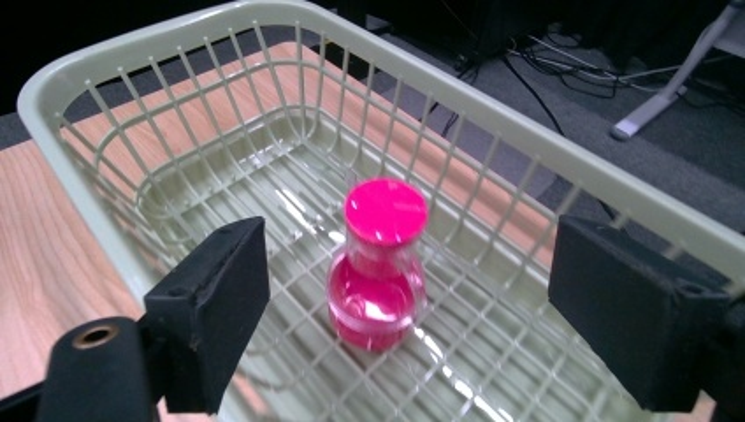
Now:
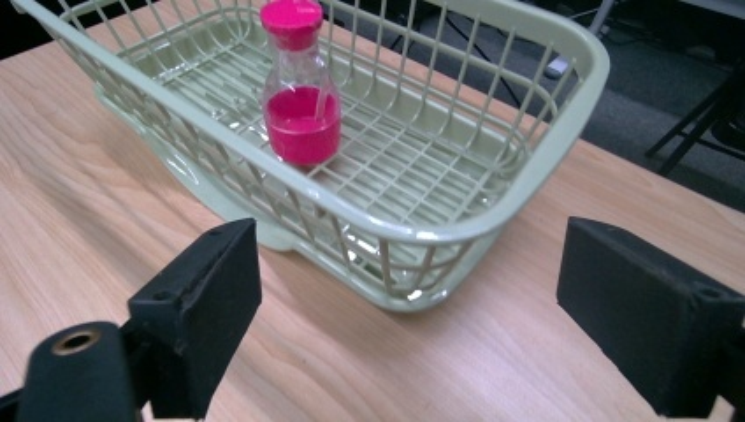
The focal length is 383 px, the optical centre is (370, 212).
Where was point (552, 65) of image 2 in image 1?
[620, 127]
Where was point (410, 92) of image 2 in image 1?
[505, 251]
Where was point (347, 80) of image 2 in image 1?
hidden
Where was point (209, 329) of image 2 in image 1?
on the gripper
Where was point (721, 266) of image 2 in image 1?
out of view
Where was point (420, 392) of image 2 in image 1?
out of view
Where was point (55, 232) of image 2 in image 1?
hidden
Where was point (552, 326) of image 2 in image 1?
out of view
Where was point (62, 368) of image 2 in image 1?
on the gripper
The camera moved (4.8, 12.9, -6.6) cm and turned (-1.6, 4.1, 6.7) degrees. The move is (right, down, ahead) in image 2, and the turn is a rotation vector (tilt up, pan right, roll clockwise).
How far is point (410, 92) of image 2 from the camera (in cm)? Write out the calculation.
In image 1: (505, 251)
Lens distortion: small
With the camera's turn undone = (505, 251) rotated by (1.6, -4.1, -6.7) degrees = (478, 225)
Shift in y = 225 − 92 = 133 px
Pixels from centre = 225 − 212 = 13 px
Depth = (focal length × move down − pixels from centre × move ahead) / shift = (383 × 12.9 − 13 × (-6.6)) / 133 = (4940.7 − (-85.8)) / 133 = 5026.5 / 133 = 37.8 cm
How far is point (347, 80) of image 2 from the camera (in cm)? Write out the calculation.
In image 1: hidden, so can't triangulate
Estimated depth ≈ 40.2 cm
